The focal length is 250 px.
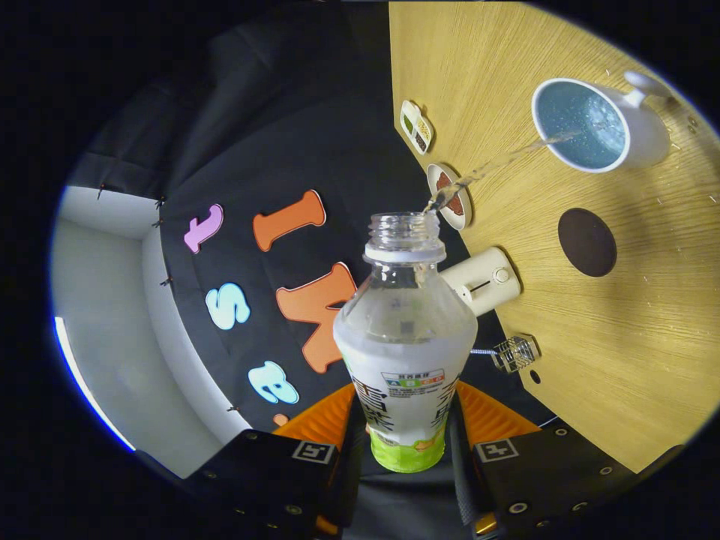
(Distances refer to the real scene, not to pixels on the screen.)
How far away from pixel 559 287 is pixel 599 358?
0.158 metres

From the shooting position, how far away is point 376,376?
8.5 centimetres

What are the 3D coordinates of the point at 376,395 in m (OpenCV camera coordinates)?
(0.005, 0.061, 0.092)

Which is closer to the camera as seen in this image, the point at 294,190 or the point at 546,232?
the point at 546,232

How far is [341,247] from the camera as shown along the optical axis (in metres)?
0.799

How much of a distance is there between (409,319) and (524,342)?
51.6 cm

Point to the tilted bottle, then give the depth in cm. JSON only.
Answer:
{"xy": [405, 337], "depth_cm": 8.0}

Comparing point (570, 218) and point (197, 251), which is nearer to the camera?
point (570, 218)

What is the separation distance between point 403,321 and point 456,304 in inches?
0.95

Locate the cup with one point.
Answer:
(580, 124)

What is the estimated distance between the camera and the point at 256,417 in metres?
0.932

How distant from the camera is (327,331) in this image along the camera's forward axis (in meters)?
0.807

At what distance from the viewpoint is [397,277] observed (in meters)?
0.090

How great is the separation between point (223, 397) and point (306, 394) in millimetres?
625

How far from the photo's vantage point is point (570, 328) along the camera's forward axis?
0.955 ft

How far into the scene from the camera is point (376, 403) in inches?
3.73

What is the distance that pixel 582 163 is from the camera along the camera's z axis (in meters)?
0.103

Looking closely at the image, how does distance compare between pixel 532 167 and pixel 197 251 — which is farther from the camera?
pixel 197 251

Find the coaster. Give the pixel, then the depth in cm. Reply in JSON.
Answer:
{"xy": [586, 241], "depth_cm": 20.8}

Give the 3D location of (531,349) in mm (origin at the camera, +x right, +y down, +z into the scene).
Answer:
(372, 205, 421)
